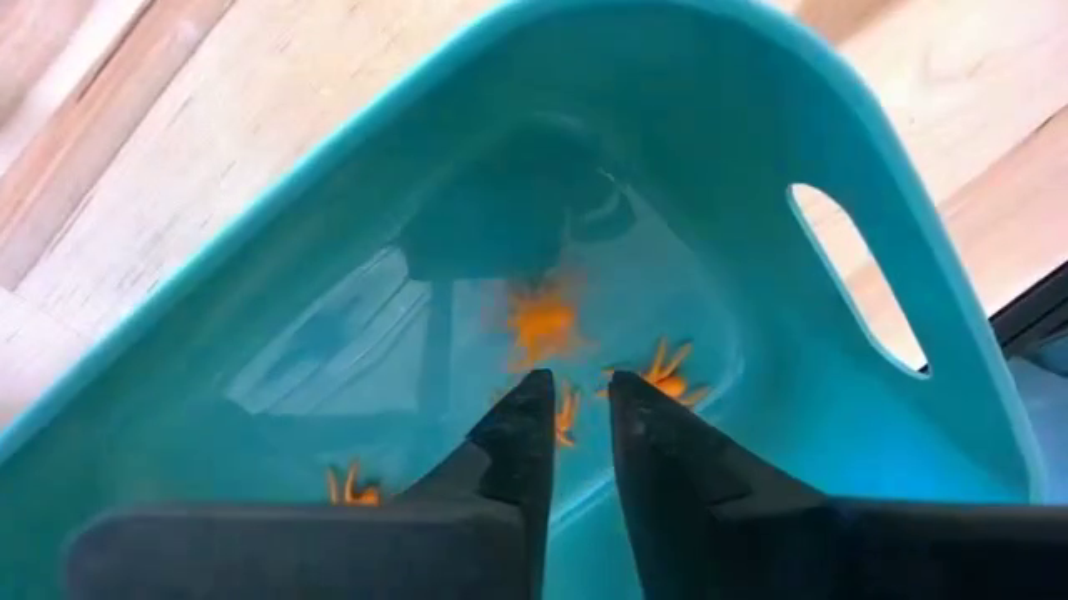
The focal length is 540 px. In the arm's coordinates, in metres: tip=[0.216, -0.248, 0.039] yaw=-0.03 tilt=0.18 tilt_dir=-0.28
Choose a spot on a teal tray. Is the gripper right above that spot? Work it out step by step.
Teal tray: at (868, 199)
Where the gripper would land: (545, 310)
Error right in the picture ≈ 0.032 m
Error up in the picture ≈ 0.045 m
Picture right, in the arm's axes = (cos(yaw), sin(yaw)) = (cos(-0.03), sin(-0.03)) = (1.000, -0.030)
Picture up, in the arm's axes = (-sin(yaw), cos(yaw)) = (0.030, 1.000)
Move = error right × picture right + error up × picture up = 0.032 × (1.000, -0.030) + 0.045 × (0.030, 1.000) = (0.033, 0.044) m
New position = tip + move = (0.216, -0.248) + (0.033, 0.044) = (0.249, -0.204) m
Length of the move = √(0.033² + 0.044²) = 0.055 m
Lined up (within 0.02 m)? 0.055 ≥ 0.02, so no
